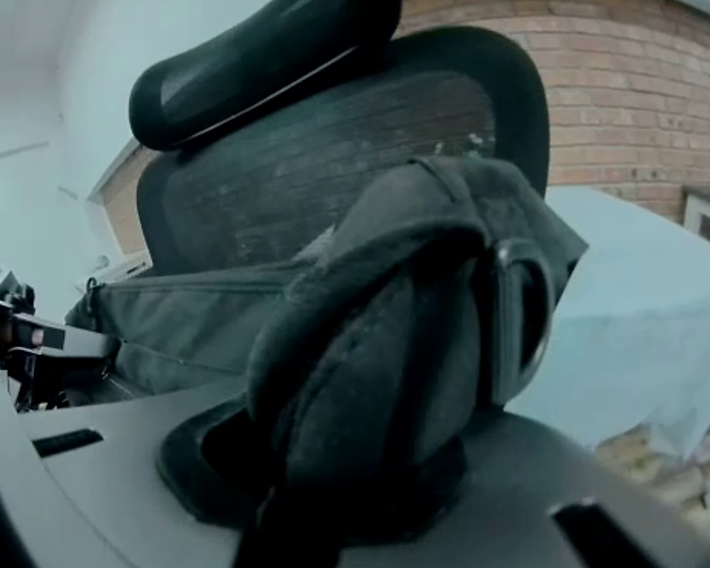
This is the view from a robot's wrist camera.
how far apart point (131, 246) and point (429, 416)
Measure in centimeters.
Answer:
237
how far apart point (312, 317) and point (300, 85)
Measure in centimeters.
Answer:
23
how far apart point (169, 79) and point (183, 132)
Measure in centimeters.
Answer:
7
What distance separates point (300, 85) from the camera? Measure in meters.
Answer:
0.17
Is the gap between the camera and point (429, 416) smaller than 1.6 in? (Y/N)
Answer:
N
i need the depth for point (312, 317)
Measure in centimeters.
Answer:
7
